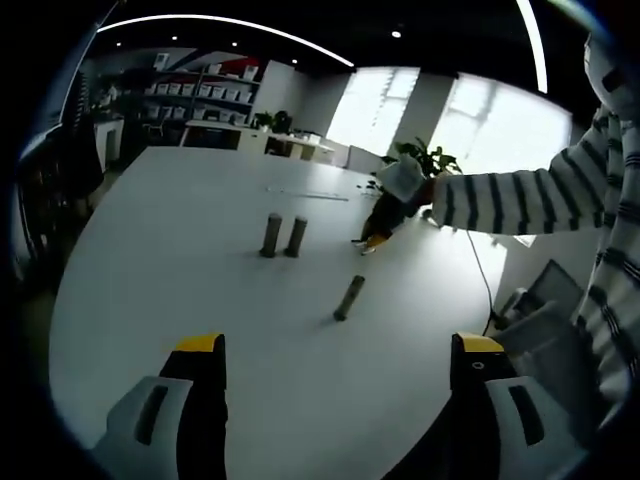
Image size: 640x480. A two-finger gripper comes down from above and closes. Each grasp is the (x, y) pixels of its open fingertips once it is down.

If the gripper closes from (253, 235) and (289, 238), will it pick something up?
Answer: Yes

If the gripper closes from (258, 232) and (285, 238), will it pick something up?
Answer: Yes

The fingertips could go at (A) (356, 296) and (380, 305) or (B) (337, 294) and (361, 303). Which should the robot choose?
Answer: B

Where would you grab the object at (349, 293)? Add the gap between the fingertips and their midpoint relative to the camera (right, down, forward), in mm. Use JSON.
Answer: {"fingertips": [[331, 291], [367, 304]], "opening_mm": 44, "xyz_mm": [18, 61, 238]}

